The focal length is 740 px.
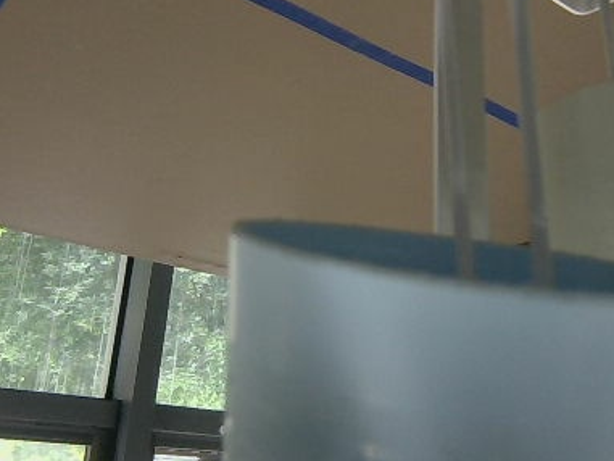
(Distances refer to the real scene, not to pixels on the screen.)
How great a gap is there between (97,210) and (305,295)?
47.6cm

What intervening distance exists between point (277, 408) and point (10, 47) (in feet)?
0.95

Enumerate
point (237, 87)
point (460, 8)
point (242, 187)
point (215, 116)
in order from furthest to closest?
point (242, 187) > point (215, 116) > point (237, 87) > point (460, 8)

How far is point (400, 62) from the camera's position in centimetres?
32.7

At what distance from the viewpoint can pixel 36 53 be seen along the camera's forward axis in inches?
13.49

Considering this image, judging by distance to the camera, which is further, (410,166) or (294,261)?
(410,166)

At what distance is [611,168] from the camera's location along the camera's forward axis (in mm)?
184

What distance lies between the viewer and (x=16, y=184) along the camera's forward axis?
19.94 inches

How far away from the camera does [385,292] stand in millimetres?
90

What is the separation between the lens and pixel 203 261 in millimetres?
665

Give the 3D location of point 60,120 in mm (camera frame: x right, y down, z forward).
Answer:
(-134, -60, 407)

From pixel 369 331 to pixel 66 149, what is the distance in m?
0.39

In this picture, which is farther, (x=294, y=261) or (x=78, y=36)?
(x=78, y=36)

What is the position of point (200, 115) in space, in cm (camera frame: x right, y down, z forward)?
(-5.6, -6.1, 39.2)

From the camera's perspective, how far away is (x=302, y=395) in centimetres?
9.8

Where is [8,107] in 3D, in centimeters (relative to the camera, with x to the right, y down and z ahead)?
(-15.7, -6.5, 39.6)

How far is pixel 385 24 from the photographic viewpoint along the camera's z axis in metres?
0.30

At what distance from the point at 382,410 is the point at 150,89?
303 mm

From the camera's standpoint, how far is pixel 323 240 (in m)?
0.14

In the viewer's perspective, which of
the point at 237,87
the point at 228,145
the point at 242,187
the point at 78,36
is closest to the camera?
the point at 78,36

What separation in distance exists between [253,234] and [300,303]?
17 millimetres

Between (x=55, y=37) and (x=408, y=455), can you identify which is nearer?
(x=408, y=455)

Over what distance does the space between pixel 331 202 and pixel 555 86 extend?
19.9 cm
